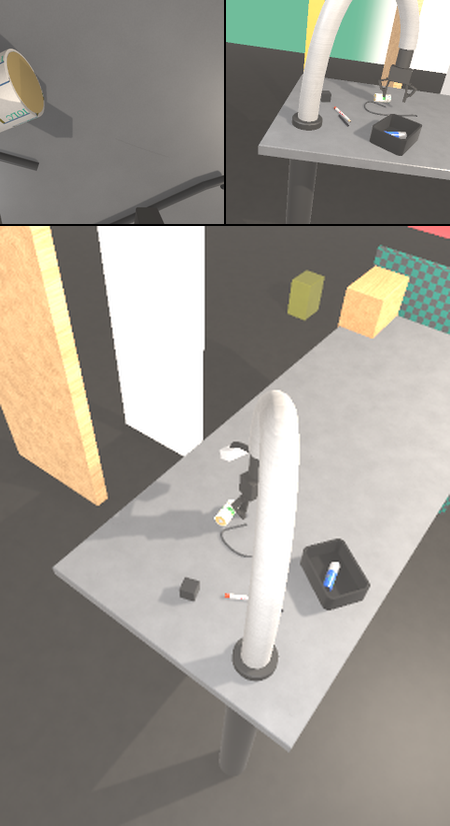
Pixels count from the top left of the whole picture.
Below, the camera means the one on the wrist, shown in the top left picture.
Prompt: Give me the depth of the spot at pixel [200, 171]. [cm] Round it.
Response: 17

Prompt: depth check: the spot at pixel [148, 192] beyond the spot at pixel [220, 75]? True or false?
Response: true

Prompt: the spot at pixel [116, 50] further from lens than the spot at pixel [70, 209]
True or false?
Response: false

